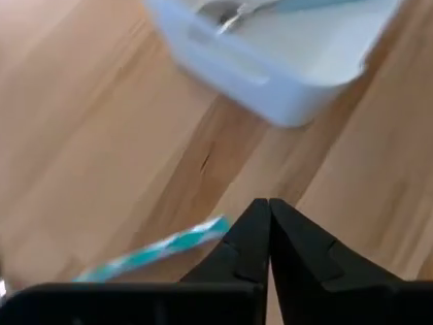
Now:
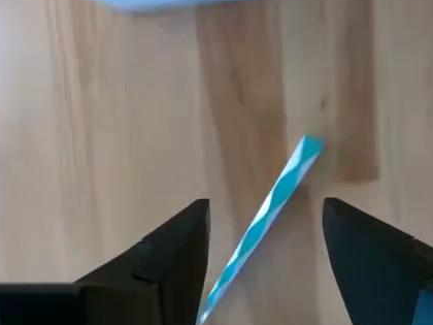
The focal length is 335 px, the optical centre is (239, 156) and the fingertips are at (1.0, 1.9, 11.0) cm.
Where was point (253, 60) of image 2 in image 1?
[228, 147]
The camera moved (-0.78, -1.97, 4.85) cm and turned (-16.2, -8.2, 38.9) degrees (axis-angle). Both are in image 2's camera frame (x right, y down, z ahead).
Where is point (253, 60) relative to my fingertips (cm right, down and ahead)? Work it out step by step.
Match in image 1: (228, 147)
Lens distortion: small
Corrected for the turn = (228, 147) rotated by (16.2, 8.2, -38.9) degrees = (238, 49)
Parallax in x = 238 - 253 = -15 px
Pixels from centre = 238 - 239 = -1 px
Depth = (focal length * move right - pixels from centre * move ahead) / parallax = (335 * (-0.78) - (-1) * 4.85) / (-15) = (-261.3 - (-4.85)) / (-15) = -256.45 / (-15) = 17.1 cm
Right of the camera = (x - centre x) * depth / focal length = (253 - 239) * 17.1 / 335 = 0.7 cm
Down from the camera = (y - centre y) * depth / focal length = (60 - 156) * 17.1 / 335 = -4.9 cm
Offset = (right, down, depth) - fingertips = (0.7, -4.9, 17.1) - (1.0, 1.9, 11.0) = (-0.3, -6.8, 6.1) cm
Would the fingertips close on that exact spot? no
